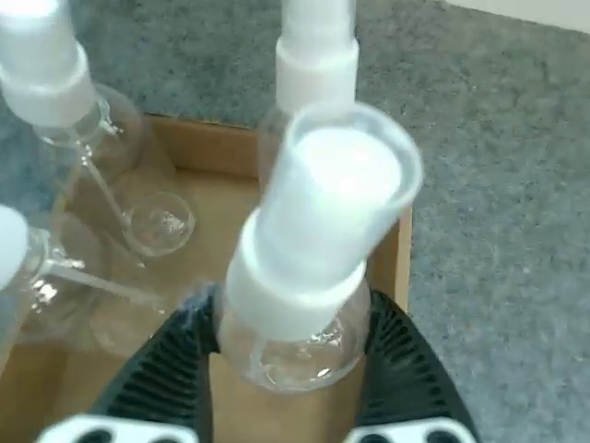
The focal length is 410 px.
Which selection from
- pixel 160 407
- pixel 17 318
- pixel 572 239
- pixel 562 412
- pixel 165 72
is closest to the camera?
pixel 160 407

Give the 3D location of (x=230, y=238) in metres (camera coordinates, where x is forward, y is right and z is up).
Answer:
(0.217, -0.040, -0.009)

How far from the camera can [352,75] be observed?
0.11m

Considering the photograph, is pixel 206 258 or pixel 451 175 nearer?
pixel 206 258

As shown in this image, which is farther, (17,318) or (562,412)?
(562,412)

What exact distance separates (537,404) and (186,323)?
176 mm

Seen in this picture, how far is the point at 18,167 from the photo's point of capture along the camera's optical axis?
0.23 m

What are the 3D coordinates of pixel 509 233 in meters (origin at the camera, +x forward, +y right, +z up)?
(0.224, 0.109, -0.007)

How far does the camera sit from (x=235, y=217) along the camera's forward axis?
0.728 feet

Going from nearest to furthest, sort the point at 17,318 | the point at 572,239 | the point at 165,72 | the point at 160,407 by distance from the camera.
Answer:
the point at 160,407 < the point at 17,318 < the point at 572,239 < the point at 165,72

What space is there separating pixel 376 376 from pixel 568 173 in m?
0.21

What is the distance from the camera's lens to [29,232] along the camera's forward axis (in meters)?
0.10

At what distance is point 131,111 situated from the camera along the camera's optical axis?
14.3 centimetres

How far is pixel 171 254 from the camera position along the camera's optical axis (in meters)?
0.21

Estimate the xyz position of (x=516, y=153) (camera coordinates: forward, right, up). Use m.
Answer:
(0.242, 0.122, 0.039)

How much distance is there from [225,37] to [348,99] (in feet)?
0.60

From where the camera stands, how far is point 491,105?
0.25m

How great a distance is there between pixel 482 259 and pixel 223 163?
145mm

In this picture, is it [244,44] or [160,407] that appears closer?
[160,407]

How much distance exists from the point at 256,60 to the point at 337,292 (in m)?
0.22

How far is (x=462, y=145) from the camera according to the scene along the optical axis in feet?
0.80

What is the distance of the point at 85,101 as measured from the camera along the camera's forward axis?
11.7 cm

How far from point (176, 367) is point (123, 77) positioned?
0.22m
